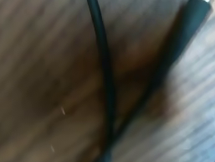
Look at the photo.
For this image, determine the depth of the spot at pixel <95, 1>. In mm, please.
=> 110
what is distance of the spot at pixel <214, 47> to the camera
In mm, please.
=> 112
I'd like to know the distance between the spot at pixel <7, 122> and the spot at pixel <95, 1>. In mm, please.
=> 68
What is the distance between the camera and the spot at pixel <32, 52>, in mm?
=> 117
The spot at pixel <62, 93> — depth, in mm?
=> 121
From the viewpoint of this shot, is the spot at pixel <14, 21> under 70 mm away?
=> No.
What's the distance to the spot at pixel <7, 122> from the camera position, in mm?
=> 127
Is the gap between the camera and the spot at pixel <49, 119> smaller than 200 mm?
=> Yes.
